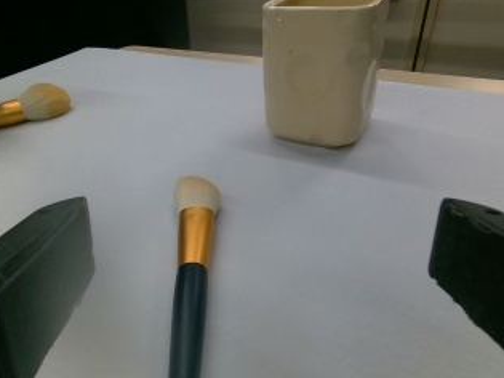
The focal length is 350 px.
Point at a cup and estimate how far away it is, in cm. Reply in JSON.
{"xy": [322, 28], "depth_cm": 23.5}
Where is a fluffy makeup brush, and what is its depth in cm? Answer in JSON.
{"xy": [44, 101], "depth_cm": 39.0}
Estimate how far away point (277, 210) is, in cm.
23.4
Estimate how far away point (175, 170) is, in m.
0.286
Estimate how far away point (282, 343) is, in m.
0.160
